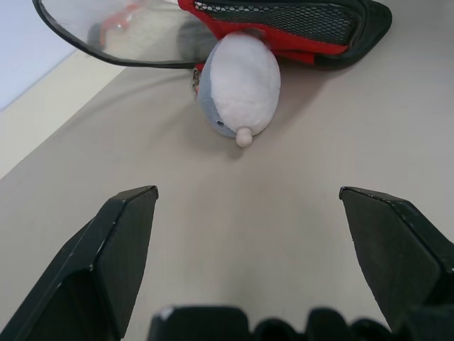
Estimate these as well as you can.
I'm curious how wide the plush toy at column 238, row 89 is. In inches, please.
2.6 in.
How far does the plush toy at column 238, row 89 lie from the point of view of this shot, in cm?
20.7 cm.
